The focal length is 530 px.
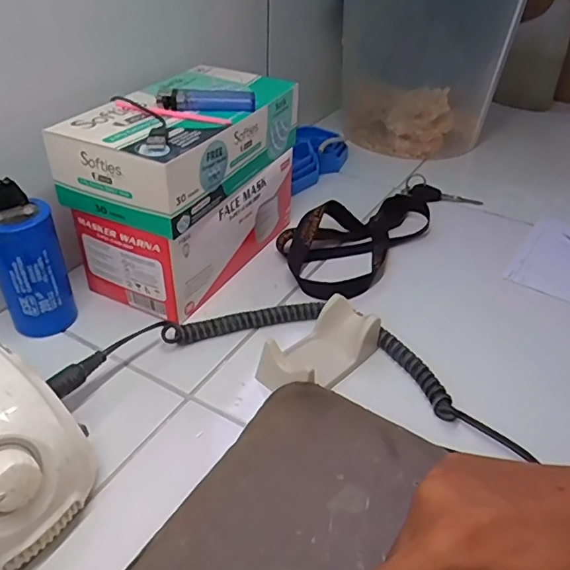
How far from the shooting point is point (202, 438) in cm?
35.1

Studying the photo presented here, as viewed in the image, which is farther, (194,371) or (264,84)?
(264,84)

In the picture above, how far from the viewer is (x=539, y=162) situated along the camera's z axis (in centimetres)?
100.9

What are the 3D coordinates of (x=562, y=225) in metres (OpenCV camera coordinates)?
(0.301, -0.065, 0.570)

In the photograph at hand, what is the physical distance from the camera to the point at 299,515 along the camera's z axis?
307 mm

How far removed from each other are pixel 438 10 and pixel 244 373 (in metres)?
0.565

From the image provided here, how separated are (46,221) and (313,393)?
0.233 metres

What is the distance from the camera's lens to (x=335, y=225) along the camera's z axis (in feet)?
1.850

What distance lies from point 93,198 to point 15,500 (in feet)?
0.729

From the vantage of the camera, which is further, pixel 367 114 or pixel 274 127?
pixel 367 114

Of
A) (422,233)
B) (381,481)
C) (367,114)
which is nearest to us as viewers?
(381,481)

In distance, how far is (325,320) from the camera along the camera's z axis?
42.3cm

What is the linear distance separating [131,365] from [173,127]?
0.605 feet

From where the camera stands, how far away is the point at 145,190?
36.8cm

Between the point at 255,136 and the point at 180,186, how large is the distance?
0.108m

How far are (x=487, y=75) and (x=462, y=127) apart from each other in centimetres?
7.7

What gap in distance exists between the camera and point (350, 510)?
0.310 meters

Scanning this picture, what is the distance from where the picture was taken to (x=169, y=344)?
41.7 centimetres

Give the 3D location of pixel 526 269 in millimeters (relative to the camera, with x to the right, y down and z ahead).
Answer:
(236, -15, 515)

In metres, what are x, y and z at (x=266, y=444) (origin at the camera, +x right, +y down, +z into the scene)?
(-0.012, 0.103, 0.341)

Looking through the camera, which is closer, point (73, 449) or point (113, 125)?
point (73, 449)

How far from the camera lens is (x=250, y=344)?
42.8 centimetres

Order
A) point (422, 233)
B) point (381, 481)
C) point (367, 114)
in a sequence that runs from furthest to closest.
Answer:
point (367, 114) → point (422, 233) → point (381, 481)
